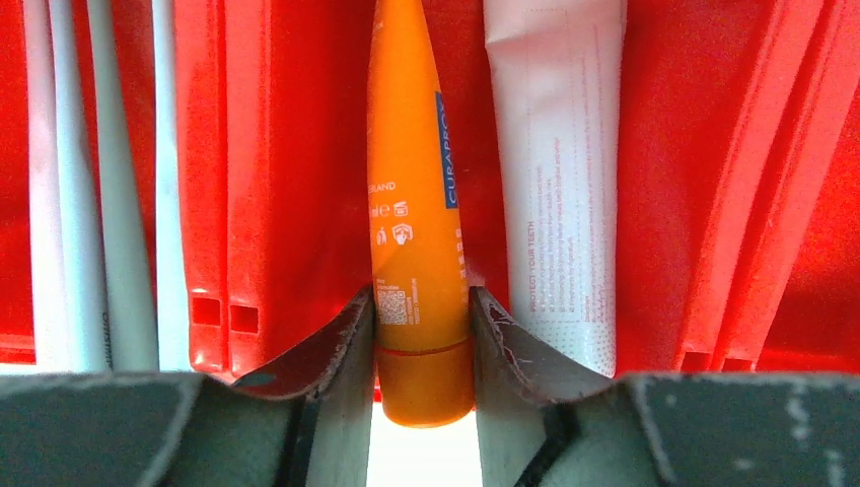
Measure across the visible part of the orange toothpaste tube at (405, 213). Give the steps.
Actual span ≈ 2.5 cm
Edge pixels: (369, 215), (459, 211)
Span in pixels = √((459 - 369)² + (215 - 211)²) = 90 px
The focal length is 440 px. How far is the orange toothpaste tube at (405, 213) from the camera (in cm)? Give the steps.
Distance from the camera = focal length · actual span / span in pixels = 440 · 2.5 / 90 = 12.2 cm
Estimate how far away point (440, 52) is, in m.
0.158
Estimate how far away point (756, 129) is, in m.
0.092
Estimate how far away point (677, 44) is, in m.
0.116
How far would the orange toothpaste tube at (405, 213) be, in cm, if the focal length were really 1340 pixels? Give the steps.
Distance from the camera = focal length · actual span / span in pixels = 1340 · 2.5 / 90 = 37.2 cm
